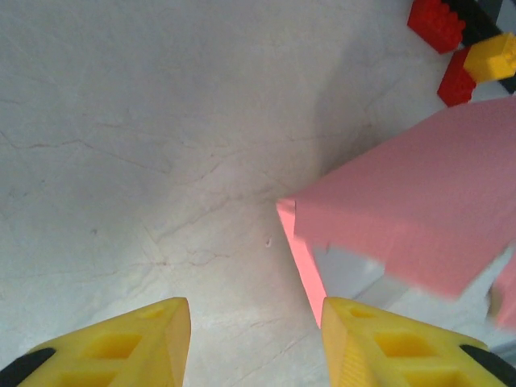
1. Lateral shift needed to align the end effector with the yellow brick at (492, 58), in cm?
Right 25.1 centimeters.
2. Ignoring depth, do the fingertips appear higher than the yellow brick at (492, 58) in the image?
No.
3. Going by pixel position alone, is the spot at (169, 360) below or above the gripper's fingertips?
Below.
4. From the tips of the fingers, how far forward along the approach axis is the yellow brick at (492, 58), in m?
0.291 meters.
